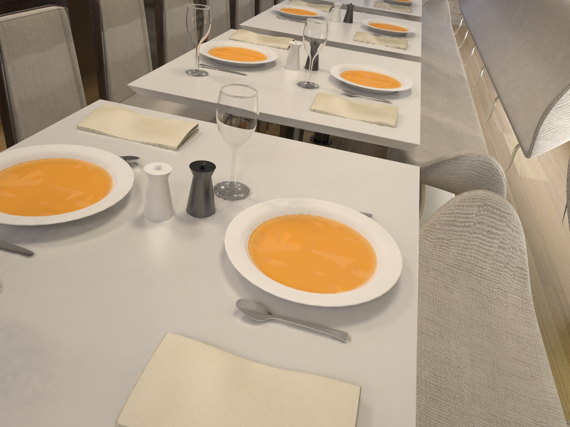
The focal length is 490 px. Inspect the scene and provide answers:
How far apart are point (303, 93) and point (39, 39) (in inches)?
36.3

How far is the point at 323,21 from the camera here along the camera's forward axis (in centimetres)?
171

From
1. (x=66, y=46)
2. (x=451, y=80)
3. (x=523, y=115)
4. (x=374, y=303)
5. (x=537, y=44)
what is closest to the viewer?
(x=374, y=303)

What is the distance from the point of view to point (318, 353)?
28.1 inches

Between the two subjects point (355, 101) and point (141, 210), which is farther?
point (355, 101)

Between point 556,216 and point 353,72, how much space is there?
1.60m

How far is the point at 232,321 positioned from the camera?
75 centimetres

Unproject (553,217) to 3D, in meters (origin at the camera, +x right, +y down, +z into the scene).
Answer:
(1.50, 0.14, 2.75)

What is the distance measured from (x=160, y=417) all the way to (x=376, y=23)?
9.10 feet

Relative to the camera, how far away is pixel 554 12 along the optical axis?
8.18 feet

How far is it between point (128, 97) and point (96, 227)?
1533mm

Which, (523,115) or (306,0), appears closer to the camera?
(523,115)

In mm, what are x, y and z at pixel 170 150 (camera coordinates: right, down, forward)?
(-281, -103, 1214)

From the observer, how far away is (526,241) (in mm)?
2497

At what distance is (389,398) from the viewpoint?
66 centimetres

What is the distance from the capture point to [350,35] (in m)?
2.65

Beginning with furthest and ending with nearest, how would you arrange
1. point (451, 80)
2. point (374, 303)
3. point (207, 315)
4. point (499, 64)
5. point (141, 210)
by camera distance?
point (451, 80), point (499, 64), point (141, 210), point (374, 303), point (207, 315)

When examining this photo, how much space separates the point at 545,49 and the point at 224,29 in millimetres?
1988

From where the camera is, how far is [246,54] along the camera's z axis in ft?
6.55

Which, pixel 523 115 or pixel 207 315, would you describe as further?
pixel 523 115

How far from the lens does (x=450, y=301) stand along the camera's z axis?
4.18 ft

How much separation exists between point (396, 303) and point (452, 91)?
8.29 feet

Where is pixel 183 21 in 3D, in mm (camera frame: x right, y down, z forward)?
(-562, -947, 2729)
